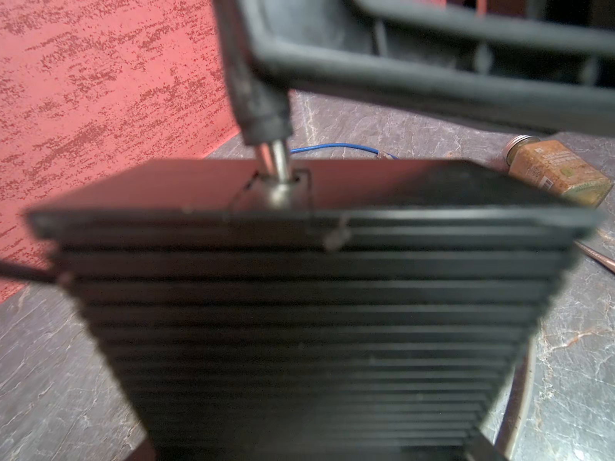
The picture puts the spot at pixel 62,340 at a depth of 326 mm.
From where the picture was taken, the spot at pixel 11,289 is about 407 mm away.
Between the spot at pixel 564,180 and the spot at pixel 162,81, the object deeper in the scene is the spot at pixel 162,81.
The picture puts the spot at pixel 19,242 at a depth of 404 mm.
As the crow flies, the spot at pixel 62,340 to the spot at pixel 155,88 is 400 mm.
